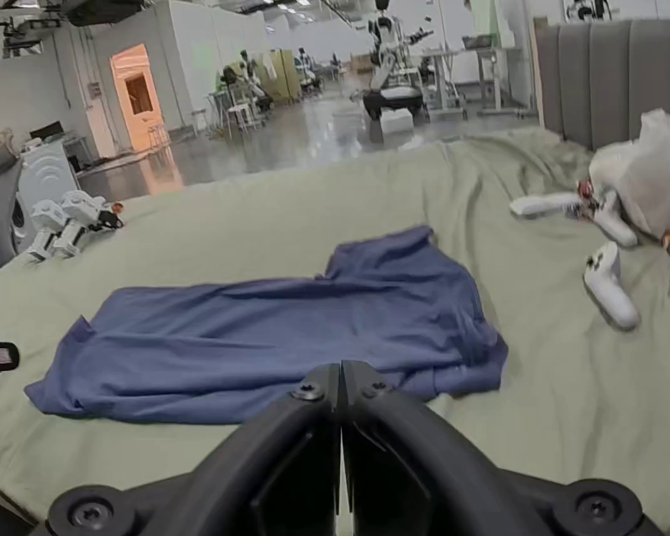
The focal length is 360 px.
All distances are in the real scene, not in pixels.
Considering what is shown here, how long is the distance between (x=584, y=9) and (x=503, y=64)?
60.87 inches

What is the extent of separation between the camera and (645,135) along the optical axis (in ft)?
1.282

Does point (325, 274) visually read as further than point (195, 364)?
Yes

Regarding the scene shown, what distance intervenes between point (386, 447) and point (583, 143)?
1021 mm

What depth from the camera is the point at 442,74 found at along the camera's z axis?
12.364 ft

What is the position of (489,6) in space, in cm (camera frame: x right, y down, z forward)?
(163.3, -268.4, 280.5)

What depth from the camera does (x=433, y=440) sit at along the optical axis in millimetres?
69

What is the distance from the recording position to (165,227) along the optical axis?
3.051 feet

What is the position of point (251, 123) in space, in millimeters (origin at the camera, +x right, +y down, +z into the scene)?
(-1380, -2294, 5340)

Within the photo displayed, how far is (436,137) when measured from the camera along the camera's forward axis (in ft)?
9.581

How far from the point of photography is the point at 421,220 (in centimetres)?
66.1

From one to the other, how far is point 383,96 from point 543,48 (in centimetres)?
314.2

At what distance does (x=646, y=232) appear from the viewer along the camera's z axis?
16.79 inches

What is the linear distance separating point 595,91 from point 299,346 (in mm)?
867

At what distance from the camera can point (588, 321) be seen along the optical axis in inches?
14.20

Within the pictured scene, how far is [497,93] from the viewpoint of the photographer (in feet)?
10.847

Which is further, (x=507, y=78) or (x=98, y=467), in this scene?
(x=507, y=78)

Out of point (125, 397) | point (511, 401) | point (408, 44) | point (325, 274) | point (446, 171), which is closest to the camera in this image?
point (511, 401)

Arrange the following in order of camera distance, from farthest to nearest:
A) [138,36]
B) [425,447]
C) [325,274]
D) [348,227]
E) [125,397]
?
[138,36], [348,227], [325,274], [125,397], [425,447]

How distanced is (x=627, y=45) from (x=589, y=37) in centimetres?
15.2

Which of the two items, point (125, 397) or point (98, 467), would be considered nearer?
point (98, 467)

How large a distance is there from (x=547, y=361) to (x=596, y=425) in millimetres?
94

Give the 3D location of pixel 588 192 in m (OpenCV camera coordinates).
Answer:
(0.501, -0.131, 0.576)
